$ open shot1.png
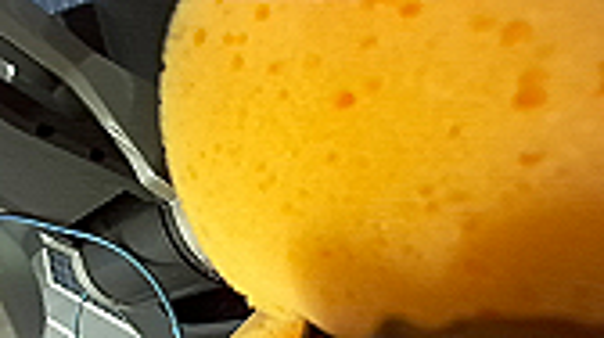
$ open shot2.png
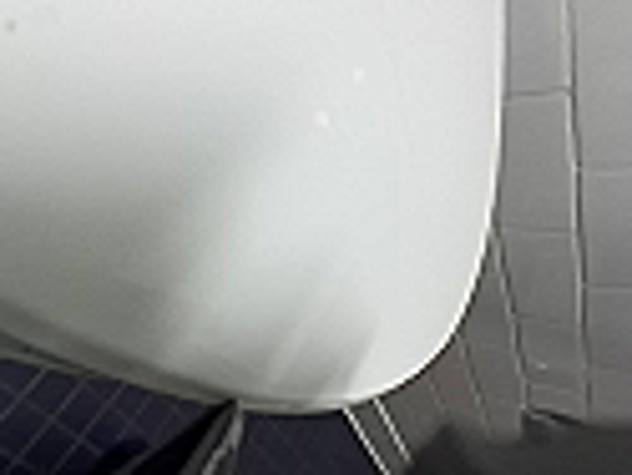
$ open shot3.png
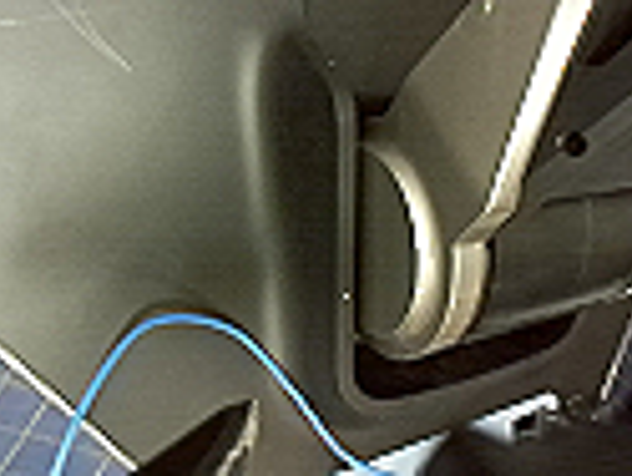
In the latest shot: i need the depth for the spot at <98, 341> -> 216 mm.
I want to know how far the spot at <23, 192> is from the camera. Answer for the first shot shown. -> 224 mm.
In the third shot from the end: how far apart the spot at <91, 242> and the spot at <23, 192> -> 62 mm.
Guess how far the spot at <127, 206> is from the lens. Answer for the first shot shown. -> 239 mm.
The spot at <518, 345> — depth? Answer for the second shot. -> 650 mm.
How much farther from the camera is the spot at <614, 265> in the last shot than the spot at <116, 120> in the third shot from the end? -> 35 mm.
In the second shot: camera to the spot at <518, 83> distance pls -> 403 mm.
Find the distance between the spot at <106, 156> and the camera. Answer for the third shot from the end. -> 196 mm.
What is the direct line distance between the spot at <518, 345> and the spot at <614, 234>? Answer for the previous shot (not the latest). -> 247 mm.
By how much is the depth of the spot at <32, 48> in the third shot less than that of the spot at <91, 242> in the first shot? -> 62 mm.
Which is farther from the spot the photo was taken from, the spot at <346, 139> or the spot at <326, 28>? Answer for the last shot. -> The spot at <326, 28>.
